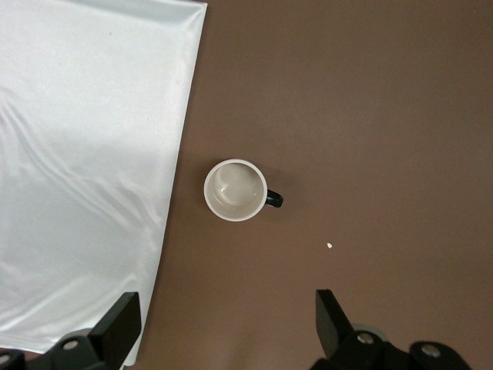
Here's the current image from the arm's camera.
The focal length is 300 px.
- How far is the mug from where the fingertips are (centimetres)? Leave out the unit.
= 37.0
